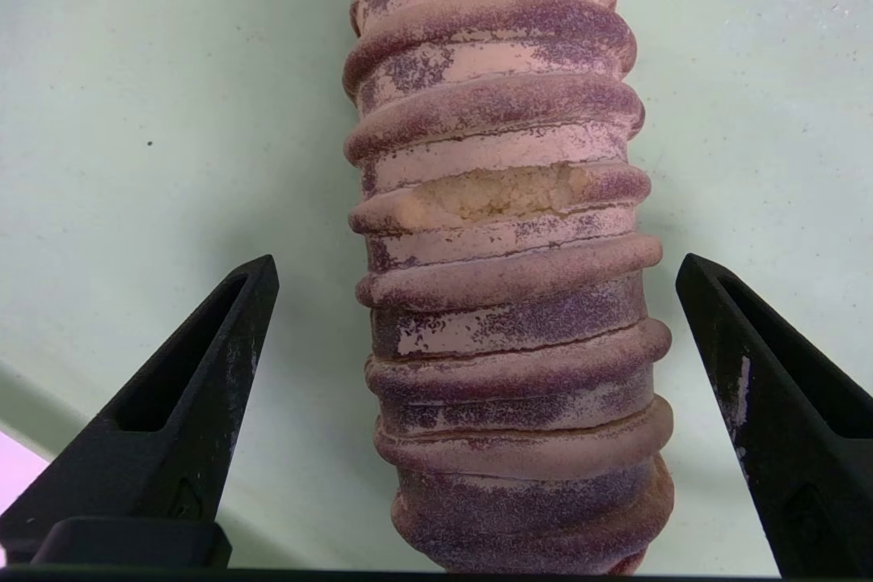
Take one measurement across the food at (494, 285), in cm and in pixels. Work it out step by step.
Real span ≈ 6.0 cm
Endpoints: (358, 298), (640, 273)
Span in pixels = √((640 - 358)² + (298 - 273)²) = 283 px
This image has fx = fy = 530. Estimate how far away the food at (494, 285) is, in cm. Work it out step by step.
Distance = focal length × real span / span in pixels = 530 × 6.0 / 283 = 11.2 cm
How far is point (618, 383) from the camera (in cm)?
10.5
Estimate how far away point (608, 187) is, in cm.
10.1
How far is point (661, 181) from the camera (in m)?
0.141
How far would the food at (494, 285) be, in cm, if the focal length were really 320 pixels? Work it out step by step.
Distance = focal length × real span / span in pixels = 320 × 6.0 / 283 = 6.8 cm
